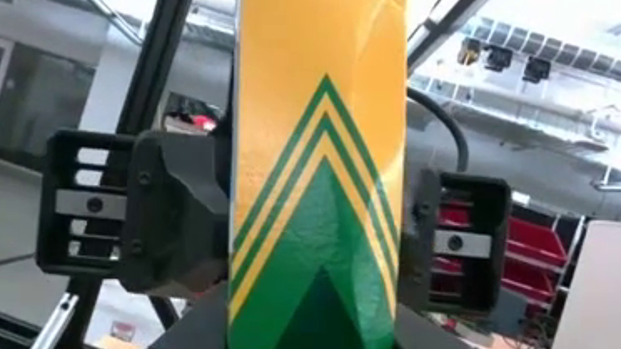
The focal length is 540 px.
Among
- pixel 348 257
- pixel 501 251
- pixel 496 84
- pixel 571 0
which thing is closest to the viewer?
pixel 348 257

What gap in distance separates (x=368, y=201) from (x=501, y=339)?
3.106 metres

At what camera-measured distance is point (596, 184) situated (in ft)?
15.516

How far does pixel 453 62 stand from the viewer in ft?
15.020

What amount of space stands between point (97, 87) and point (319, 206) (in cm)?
499.7

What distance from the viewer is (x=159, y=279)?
18.5cm

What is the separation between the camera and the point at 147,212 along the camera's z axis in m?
0.190

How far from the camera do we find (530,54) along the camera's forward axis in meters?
4.282

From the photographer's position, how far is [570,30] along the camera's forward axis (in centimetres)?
404.3

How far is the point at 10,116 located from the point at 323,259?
521.5cm

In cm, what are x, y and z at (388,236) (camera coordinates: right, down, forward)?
(1.1, 0.9, 8.3)

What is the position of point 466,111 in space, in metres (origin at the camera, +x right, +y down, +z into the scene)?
(1.234, -0.504, 4.601)

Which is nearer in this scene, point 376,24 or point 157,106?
point 376,24

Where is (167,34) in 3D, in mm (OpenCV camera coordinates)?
(-185, -180, 686)

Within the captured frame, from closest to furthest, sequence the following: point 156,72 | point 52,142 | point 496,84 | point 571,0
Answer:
point 52,142, point 156,72, point 571,0, point 496,84

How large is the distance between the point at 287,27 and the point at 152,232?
12.6 cm

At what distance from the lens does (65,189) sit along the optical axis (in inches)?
7.82

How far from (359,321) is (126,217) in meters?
0.132

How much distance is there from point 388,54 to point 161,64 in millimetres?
647

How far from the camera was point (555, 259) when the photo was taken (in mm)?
3820

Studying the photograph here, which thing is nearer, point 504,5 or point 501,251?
point 501,251

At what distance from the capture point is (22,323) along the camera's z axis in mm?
717

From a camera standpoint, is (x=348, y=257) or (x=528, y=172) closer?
(x=348, y=257)
